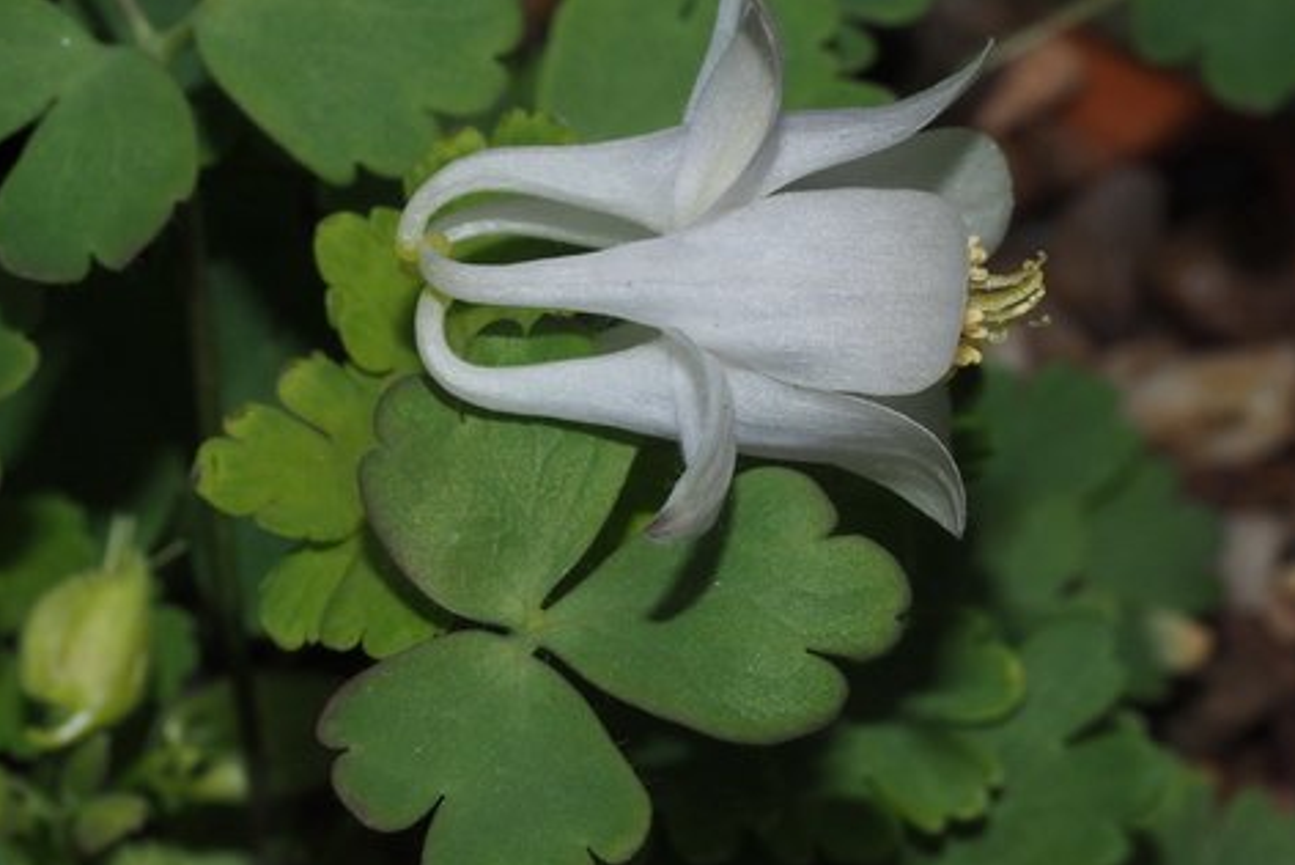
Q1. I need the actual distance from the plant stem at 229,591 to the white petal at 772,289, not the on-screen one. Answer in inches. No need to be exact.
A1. about 3 inches

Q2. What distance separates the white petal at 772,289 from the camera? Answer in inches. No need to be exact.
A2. about 9 inches

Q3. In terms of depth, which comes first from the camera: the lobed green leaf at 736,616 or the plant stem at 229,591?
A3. the lobed green leaf

